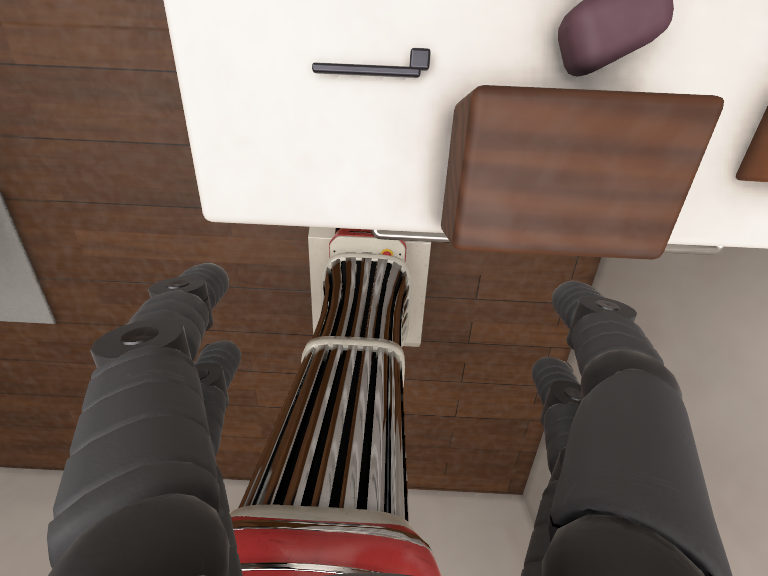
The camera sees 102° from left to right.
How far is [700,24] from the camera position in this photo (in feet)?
1.057

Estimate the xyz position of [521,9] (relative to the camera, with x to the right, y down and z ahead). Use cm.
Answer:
(14.2, -28.8, 32.1)

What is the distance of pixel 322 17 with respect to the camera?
0.328 meters

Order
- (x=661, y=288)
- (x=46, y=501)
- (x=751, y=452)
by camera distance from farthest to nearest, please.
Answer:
1. (x=46, y=501)
2. (x=661, y=288)
3. (x=751, y=452)

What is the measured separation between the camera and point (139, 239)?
1.365m

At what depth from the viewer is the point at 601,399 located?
0.202 feet

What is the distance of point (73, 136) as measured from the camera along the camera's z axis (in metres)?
1.208

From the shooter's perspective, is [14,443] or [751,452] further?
[14,443]

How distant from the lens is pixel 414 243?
3.961ft

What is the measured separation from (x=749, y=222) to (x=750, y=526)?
2.886 ft

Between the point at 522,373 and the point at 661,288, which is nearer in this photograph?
the point at 661,288

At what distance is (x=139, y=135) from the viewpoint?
1200 millimetres

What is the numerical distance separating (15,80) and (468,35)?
5.665ft

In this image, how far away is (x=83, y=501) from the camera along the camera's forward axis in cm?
3.9

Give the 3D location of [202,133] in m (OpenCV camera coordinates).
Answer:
(-0.219, -0.187, 0.374)

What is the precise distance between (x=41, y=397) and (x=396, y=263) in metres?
2.185

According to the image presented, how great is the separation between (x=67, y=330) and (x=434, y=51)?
2.107m

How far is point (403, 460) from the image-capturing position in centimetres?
52.0

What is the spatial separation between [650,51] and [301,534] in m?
0.666

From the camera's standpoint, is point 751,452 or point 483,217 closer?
point 483,217

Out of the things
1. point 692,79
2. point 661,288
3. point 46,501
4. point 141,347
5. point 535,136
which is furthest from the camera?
point 46,501

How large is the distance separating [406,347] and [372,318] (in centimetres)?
72.2

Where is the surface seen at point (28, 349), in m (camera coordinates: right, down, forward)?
(-1.850, 0.320, 1.613)
